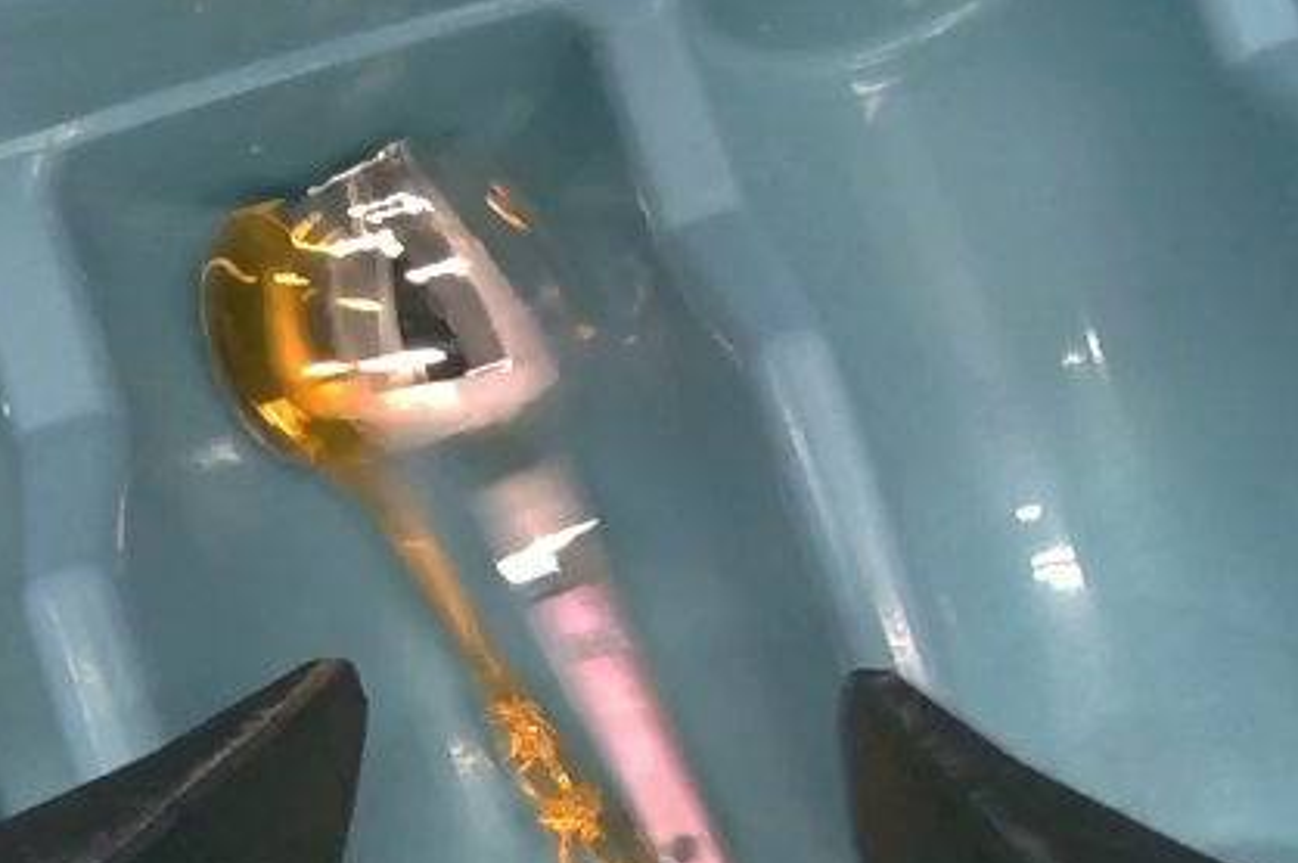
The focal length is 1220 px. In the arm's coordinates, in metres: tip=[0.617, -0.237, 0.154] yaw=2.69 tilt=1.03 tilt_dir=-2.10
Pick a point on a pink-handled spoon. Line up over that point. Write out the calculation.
Pink-handled spoon: pixel (597, 690)
Where the gripper would land: (553, 703)
Gap right in the picture ≈ 0.010 m
Gap up in the picture ≈ 0.003 m
Picture right, in the arm's axes = (cos(yaw), sin(yaw)) = (cos(2.69), sin(2.69)) = (-0.900, 0.436)
Picture up, in the arm's axes = (-sin(yaw), cos(yaw)) = (-0.436, -0.900)
Move = gap right × picture right + gap up × picture up = 0.010 × (-0.900, 0.436) + 0.003 × (-0.436, -0.900) = (-0.010, 0.002) m
New position = tip + move = (0.617, -0.237) + (-0.010, 0.002) = (0.607, -0.235) m
Distance to move = √((-0.010)² + 0.002²) = 0.010 m
Lined up before the move (within 0.02 m)? 0.010 < 0.02, so yes
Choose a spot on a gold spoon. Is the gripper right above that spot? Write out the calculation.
Gold spoon: pixel (302, 364)
Where the gripper would land: (553, 703)
Gap right in the picture ≈ -0.052 m
Gap up in the picture ≈ 0.065 m
Picture right, in the arm's axes = (cos(yaw), sin(yaw)) = (cos(2.69), sin(2.69)) = (-0.900, 0.436)
Picture up, in the arm's axes = (-sin(yaw), cos(yaw)) = (-0.436, -0.900)
Move = gap right × picture right + gap up × picture up = -0.052 × (-0.900, 0.436) + 0.065 × (-0.436, -0.900) = (0.018, -0.081) m
New position = tip + move = (0.617, -0.237) + (0.018, -0.081) = (0.635, -0.318) m
Distance to move = √(0.018² + (-0.081)²) = 0.083 m
Lined up (within 0.02 m)? 0.083 ≥ 0.02, so no
